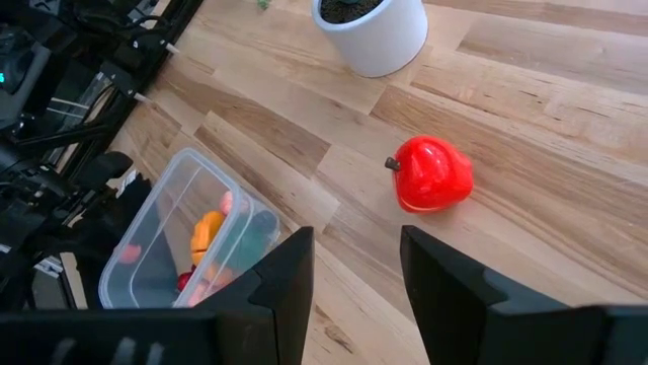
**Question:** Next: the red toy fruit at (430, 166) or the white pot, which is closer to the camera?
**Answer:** the red toy fruit

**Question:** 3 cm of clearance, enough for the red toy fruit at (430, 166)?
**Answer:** nope

